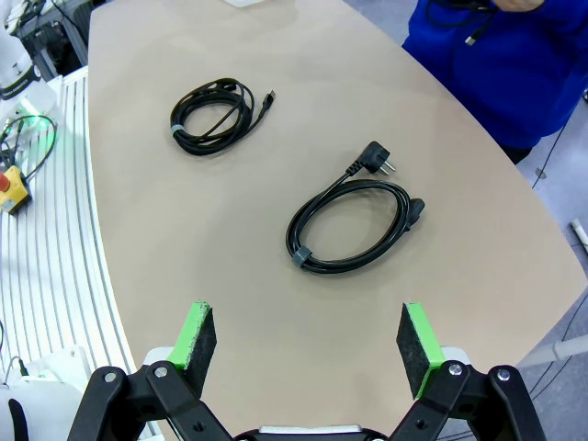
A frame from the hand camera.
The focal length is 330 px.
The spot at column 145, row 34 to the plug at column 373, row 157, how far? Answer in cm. Just about 59.1 centimetres.
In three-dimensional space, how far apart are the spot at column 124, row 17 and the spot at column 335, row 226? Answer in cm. Around 77.6 centimetres.
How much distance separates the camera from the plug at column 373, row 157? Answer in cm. 40.0 centimetres, roughly.
